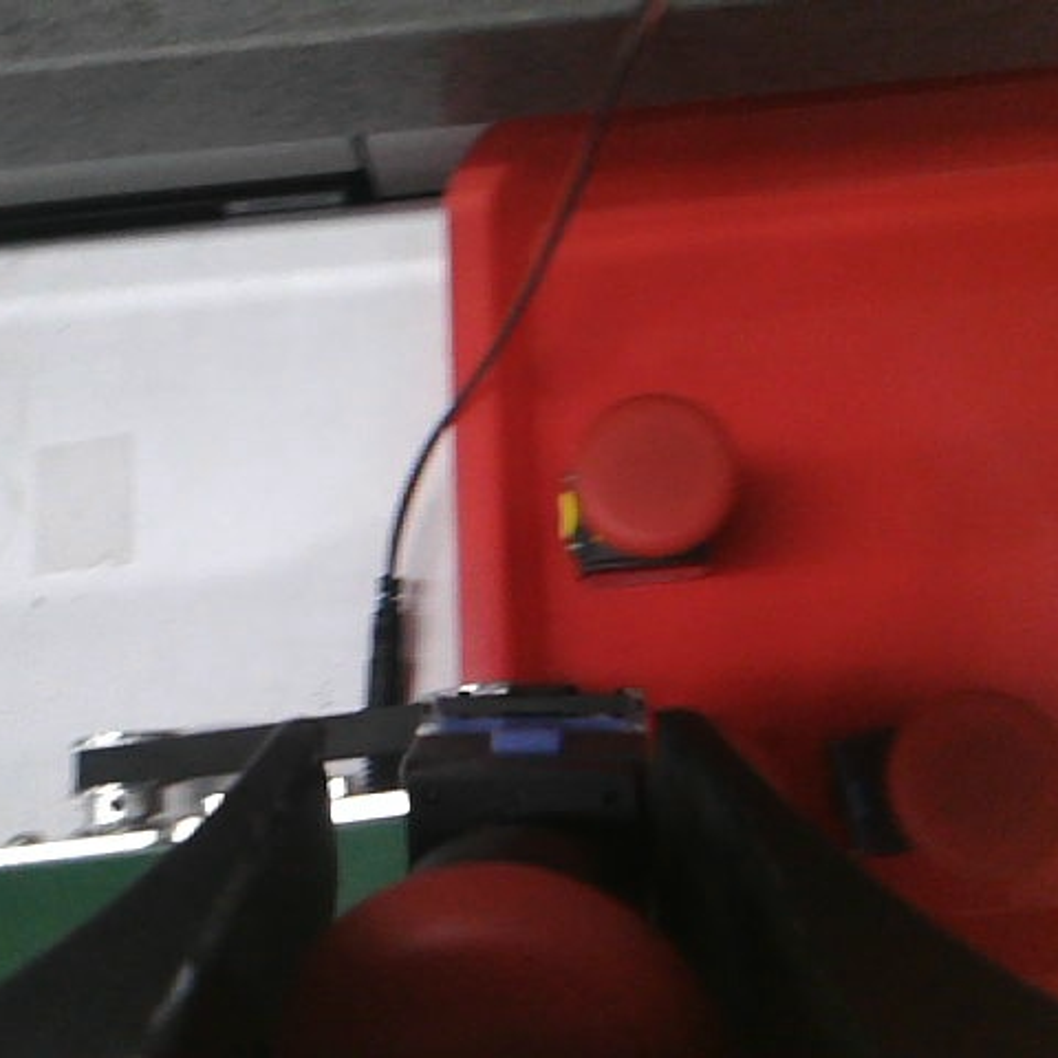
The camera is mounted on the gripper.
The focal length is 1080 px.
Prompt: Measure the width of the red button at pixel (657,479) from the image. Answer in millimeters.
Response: My estimate is 35 mm.

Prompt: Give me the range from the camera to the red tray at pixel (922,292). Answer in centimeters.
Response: The depth is 33.4 cm.

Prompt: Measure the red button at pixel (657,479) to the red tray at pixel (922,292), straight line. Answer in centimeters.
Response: Just about 14.1 cm.

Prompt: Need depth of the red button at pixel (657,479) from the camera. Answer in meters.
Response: I'd say 0.247 m.

